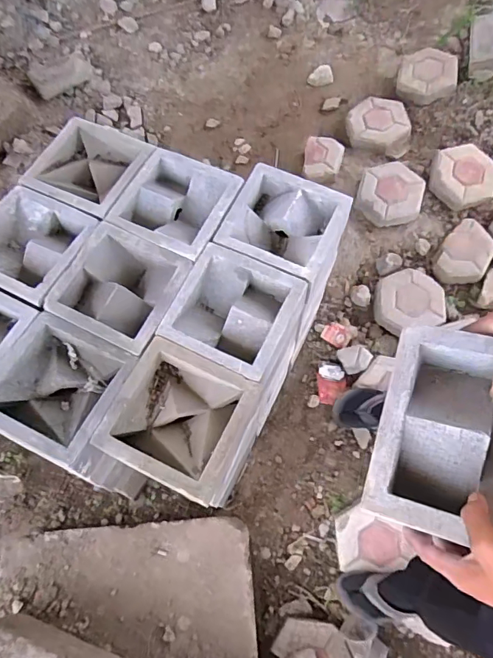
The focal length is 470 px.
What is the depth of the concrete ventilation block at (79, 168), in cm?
96.8
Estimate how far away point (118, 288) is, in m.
0.826
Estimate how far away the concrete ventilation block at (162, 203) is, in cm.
92.7
